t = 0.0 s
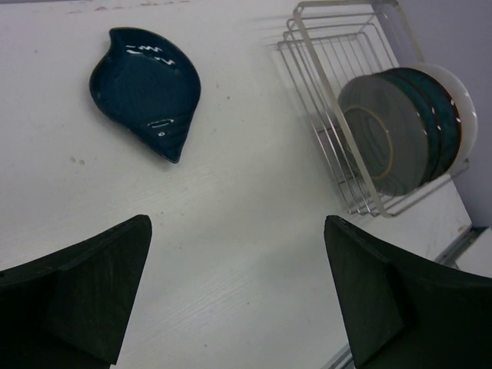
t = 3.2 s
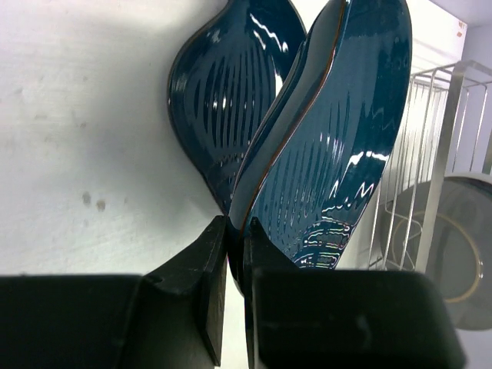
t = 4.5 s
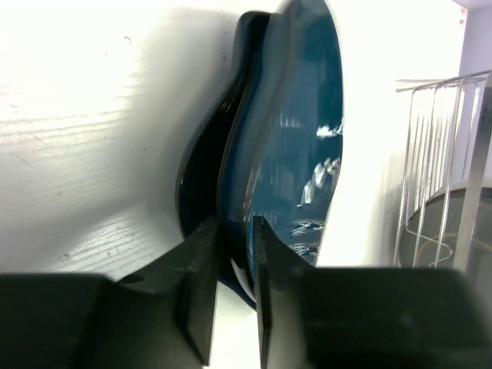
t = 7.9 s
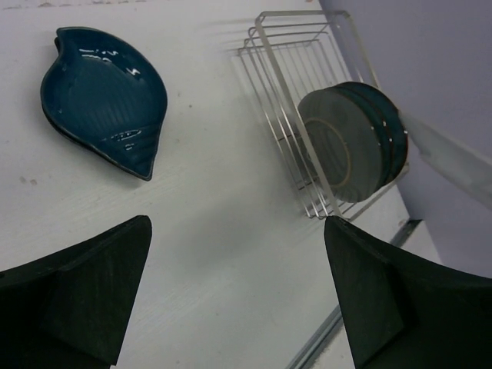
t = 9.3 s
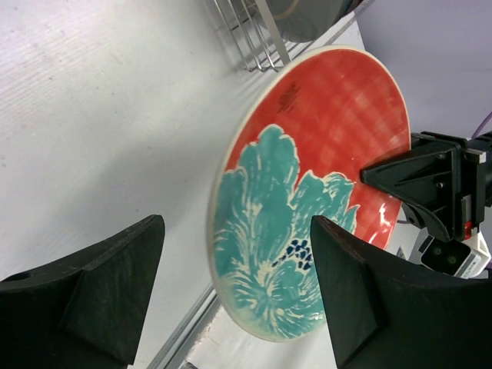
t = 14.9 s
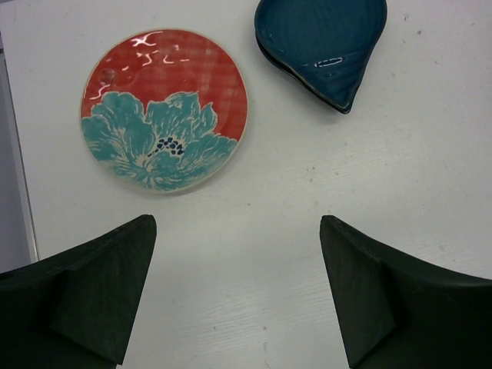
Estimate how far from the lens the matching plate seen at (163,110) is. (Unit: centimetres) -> 39.0 centimeters
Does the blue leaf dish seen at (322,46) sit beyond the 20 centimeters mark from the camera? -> yep
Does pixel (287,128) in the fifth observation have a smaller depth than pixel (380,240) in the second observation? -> yep
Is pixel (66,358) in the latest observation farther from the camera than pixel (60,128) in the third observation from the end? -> nope
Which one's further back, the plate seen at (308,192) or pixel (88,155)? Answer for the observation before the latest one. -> pixel (88,155)
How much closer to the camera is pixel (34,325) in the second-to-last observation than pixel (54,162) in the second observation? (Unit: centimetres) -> 12.7 centimeters
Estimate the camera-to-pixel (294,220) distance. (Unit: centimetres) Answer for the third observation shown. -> 16.8 centimeters
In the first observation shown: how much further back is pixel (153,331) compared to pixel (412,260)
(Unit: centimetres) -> 31.1 centimeters
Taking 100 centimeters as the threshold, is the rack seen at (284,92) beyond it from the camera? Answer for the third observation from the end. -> nope
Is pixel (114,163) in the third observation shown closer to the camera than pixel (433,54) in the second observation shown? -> yep
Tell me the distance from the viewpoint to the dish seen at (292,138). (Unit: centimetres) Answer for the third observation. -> 15.4 centimeters
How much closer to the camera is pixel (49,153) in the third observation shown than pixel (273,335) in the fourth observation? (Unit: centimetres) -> 40.3 centimeters
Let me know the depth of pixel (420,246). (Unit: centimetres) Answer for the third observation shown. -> 43.9 centimeters
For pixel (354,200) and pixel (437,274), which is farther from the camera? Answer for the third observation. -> pixel (354,200)
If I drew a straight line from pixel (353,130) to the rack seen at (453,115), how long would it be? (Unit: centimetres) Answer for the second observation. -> 26.7 centimeters
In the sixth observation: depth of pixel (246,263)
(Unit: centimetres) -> 37.4 centimeters
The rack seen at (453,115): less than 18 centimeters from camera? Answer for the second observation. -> nope
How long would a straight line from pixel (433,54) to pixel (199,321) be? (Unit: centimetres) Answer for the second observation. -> 67.9 centimeters
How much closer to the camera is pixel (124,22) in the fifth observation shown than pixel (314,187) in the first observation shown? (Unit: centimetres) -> 23.4 centimeters
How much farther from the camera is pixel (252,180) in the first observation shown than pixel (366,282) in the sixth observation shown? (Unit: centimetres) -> 42.5 centimeters
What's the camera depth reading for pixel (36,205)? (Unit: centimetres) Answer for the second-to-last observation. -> 29.3 centimeters
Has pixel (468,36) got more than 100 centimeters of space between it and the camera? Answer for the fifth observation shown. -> nope
